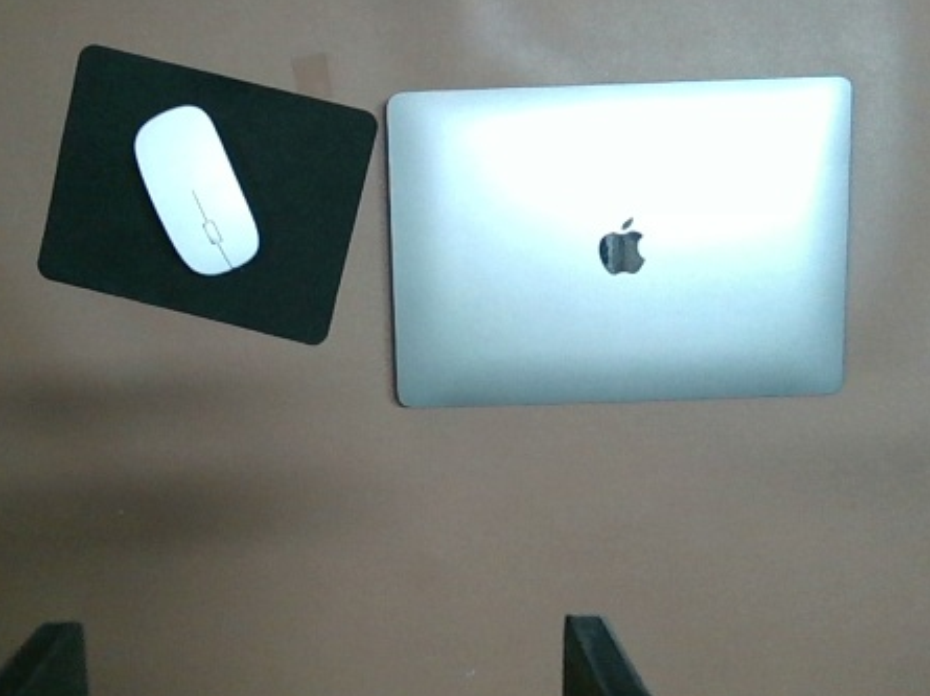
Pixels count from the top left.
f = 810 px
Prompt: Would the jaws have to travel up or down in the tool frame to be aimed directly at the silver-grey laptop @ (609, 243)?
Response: up

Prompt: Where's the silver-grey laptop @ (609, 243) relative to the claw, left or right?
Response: right

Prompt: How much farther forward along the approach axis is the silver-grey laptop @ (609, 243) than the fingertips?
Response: 0.385 m

